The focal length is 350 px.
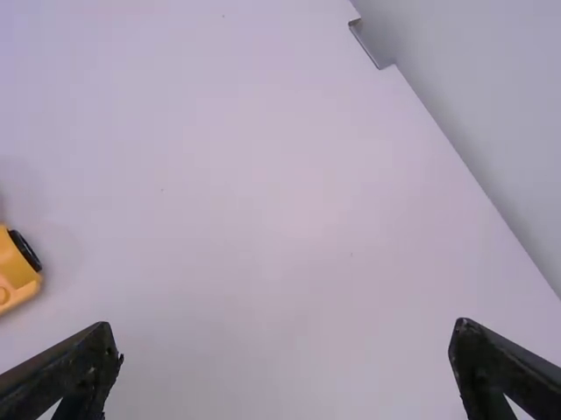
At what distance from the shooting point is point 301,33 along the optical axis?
0.348m

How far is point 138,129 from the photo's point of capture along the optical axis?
0.816ft

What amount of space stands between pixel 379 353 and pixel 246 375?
0.372ft

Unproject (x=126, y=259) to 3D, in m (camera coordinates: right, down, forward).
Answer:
(-0.100, 0.029, 0.221)

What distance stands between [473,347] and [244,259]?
18.6 cm

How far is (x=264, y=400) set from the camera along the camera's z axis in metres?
0.230

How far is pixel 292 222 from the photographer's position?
10.98 inches

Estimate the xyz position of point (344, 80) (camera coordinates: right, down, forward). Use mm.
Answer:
(65, -138, 353)

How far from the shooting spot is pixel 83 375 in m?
0.080

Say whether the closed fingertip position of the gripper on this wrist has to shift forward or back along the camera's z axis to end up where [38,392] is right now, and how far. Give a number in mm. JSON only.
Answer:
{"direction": "back", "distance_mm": 28}

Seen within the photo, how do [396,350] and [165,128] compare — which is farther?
[396,350]

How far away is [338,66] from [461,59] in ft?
0.449

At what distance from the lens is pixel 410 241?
1.070 ft

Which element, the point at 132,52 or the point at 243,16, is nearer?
the point at 132,52

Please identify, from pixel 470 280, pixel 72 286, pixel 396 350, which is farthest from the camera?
pixel 470 280

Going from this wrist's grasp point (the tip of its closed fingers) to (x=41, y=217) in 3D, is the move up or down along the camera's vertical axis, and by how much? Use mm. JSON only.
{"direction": "up", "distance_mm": 33}

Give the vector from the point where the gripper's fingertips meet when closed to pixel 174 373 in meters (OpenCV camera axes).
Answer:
(-0.067, 0.065, 0.118)

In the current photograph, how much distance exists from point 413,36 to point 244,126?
0.809ft

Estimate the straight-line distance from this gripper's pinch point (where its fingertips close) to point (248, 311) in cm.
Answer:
15.4

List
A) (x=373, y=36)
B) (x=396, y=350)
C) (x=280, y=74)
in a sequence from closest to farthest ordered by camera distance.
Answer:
1. (x=396, y=350)
2. (x=280, y=74)
3. (x=373, y=36)

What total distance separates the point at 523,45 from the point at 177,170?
13.48 inches

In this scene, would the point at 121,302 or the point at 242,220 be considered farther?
the point at 242,220

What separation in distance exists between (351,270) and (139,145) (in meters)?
0.192

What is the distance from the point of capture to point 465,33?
0.353 metres

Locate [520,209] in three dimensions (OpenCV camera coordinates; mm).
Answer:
(281, -5, 401)

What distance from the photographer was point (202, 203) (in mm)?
252

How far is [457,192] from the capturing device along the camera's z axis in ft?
1.234
